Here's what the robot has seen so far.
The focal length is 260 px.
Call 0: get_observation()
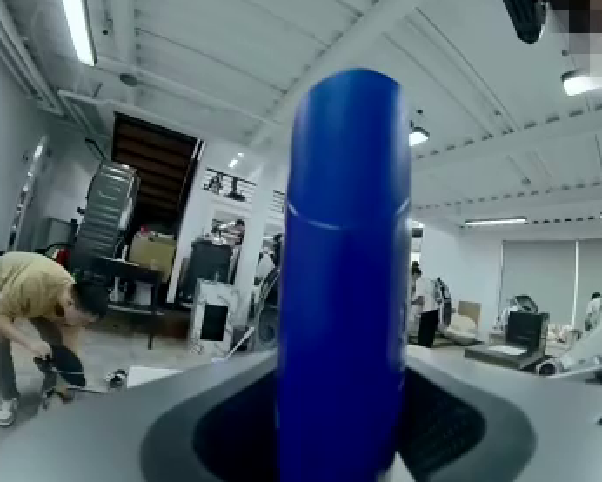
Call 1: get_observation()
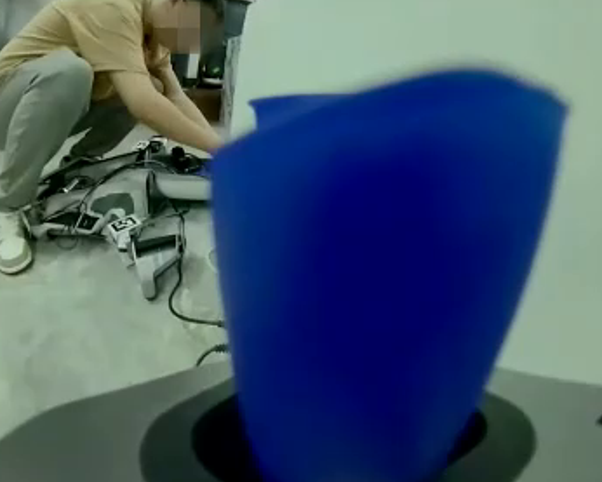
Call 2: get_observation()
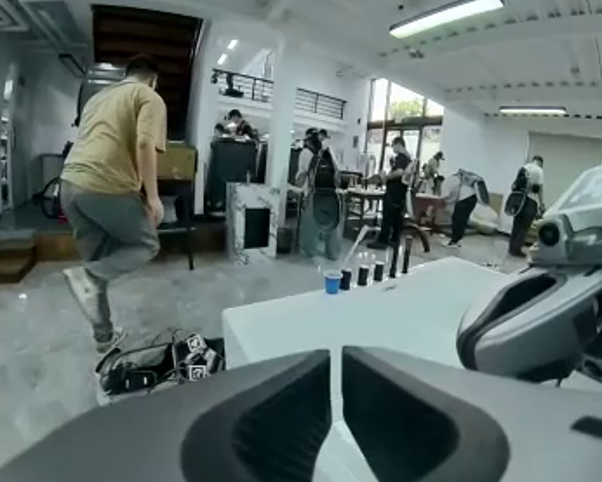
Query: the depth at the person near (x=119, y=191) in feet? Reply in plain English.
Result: The person near (x=119, y=191) lies at roughly 3.5 feet from the camera.
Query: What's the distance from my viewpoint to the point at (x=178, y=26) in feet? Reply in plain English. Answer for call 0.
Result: The point at (x=178, y=26) lies at roughly 5.9 feet from the camera.
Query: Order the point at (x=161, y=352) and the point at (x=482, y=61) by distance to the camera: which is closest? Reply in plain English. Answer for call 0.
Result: Depth-wise, of the point at (x=161, y=352) and the point at (x=482, y=61), the nearer is the point at (x=482, y=61).
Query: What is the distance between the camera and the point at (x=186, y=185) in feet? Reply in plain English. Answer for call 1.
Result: From where the picture was taken, the point at (x=186, y=185) is about 2.3 feet away.
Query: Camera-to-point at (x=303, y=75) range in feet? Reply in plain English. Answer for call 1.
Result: The distance between the camera and the point at (x=303, y=75) comes out to 1.0 feet.
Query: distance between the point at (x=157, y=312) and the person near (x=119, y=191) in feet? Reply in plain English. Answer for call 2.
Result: A string stretched from the point at (x=157, y=312) to the person near (x=119, y=191) would measure 3.4 feet.
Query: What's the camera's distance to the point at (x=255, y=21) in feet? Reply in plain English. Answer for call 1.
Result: The distance from the camera to the point at (x=255, y=21) is 1.3 feet.
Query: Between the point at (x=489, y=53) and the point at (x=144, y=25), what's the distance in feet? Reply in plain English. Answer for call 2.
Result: distance from the point at (x=489, y=53) to the point at (x=144, y=25) is roughly 14.5 feet
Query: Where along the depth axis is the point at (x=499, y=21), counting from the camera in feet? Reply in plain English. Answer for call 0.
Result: By my estimate, the point at (x=499, y=21) is 3.6 feet from the camera.
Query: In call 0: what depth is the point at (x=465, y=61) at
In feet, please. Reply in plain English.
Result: Looking through the camera, the point at (x=465, y=61) is about 5.0 feet away.
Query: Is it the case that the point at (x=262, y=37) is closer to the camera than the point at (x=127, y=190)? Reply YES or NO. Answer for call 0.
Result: YES
